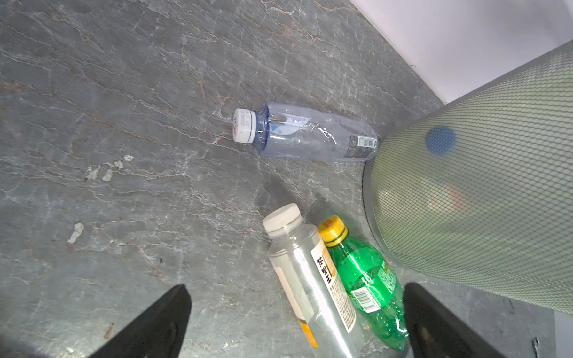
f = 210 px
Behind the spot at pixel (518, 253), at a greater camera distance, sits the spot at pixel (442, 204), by 49 mm.
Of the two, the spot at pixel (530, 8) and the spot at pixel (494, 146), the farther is the spot at pixel (530, 8).
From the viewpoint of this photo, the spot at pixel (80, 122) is 194 mm away.
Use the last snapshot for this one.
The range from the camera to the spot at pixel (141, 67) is 221 mm.
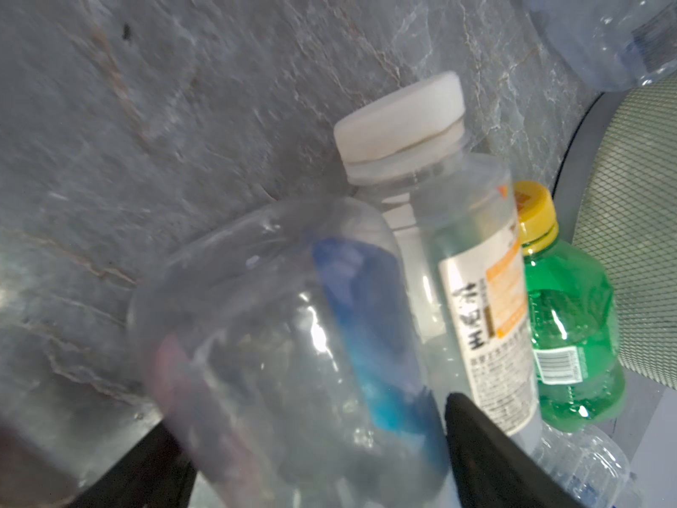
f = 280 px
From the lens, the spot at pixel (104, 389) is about 89 mm away.
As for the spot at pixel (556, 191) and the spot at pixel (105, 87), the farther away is the spot at pixel (556, 191).
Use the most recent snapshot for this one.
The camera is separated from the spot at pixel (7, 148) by 67 mm.
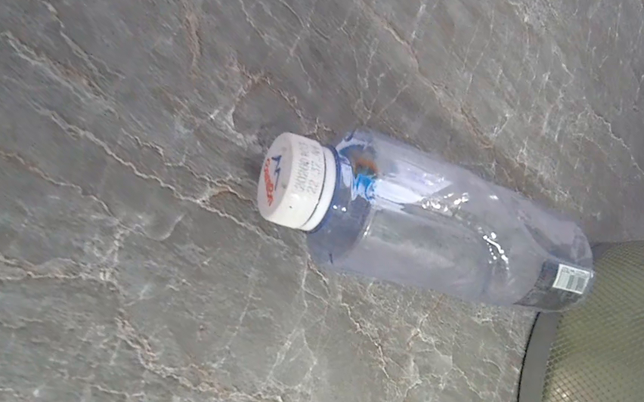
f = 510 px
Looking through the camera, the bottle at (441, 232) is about 203 mm away.
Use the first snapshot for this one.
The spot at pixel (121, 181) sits 200 mm from the camera.
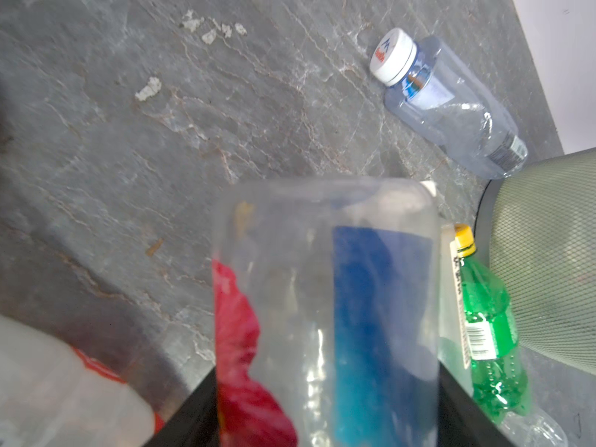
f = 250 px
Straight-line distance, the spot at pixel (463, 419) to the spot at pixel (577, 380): 599 mm.
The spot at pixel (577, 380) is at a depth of 393 mm.
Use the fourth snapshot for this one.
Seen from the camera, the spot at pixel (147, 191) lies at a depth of 143 mm.
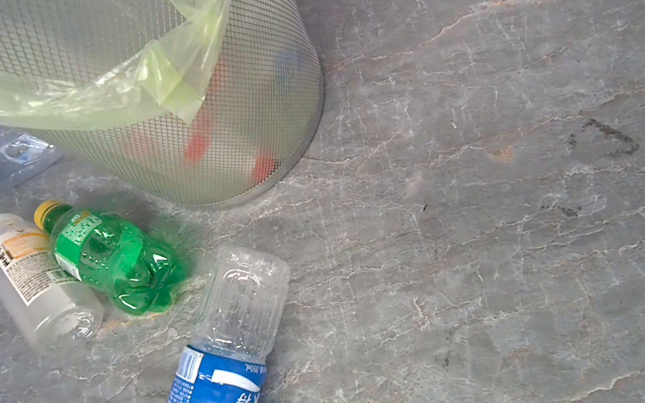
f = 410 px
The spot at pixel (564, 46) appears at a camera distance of 352 mm.
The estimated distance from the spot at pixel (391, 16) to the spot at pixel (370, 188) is 176 mm.
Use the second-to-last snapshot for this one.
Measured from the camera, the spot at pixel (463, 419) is 57 mm away.
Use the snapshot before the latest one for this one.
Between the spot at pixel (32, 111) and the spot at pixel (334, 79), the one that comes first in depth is the spot at pixel (32, 111).
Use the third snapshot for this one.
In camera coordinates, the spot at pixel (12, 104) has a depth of 185 mm.
